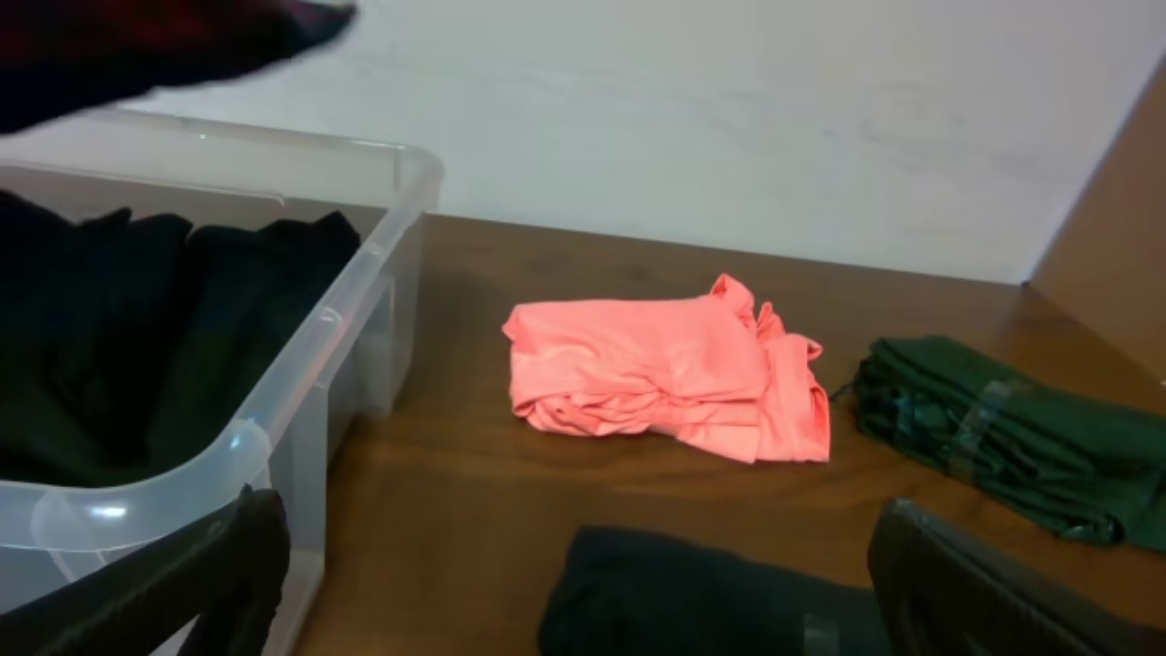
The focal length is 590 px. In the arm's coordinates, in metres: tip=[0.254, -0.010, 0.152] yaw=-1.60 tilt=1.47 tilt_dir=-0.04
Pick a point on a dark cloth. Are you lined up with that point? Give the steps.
Dark cloth: pixel (653, 594)
Spot straight below the gripper: below the picture
Gap right in the picture ≈ 0.042 m
Gap up in the picture ≈ 0.092 m
Picture right, in the arm's axes = (cos(yaw), sin(yaw)) = (cos(-1.60), sin(-1.60)) = (-0.029, -1.000)
Picture up, in the arm's axes = (-sin(yaw), cos(yaw)) = (1.000, -0.029)
Move = gap right × picture right + gap up × picture up = 0.042 × (-0.029, -1.000) + 0.092 × (1.000, -0.029) = (0.091, -0.045) m
New position = tip + move = (0.254, -0.010) + (0.091, -0.045) = (0.345, -0.055) m
Distance to move = √(0.091² + (-0.045)²) = 0.102 m
Lined up (within 0.02 m)? 0.102 ≥ 0.02, so no
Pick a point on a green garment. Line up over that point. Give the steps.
Green garment: pixel (1063, 452)
Spot straight below the gripper: below the picture
Gap right in the picture ≈ 0.282 m
Gap up in the picture ≈ 0.186 m
Picture right, in the arm's axes = (cos(yaw), sin(yaw)) = (cos(-1.60), sin(-1.60)) = (-0.029, -1.000)
Picture up, in the arm's axes = (-sin(yaw), cos(yaw)) = (1.000, -0.029)
Move = gap right × picture right + gap up × picture up = 0.282 × (-0.029, -1.000) + 0.186 × (1.000, -0.029) = (0.178, -0.287) m
New position = tip + move = (0.254, -0.010) + (0.178, -0.287) = (0.432, -0.297) m
Distance to move = √(0.178² + (-0.287)²) = 0.338 m
Lined up already (within 0.02 m)? 0.338 ≥ 0.02, so no
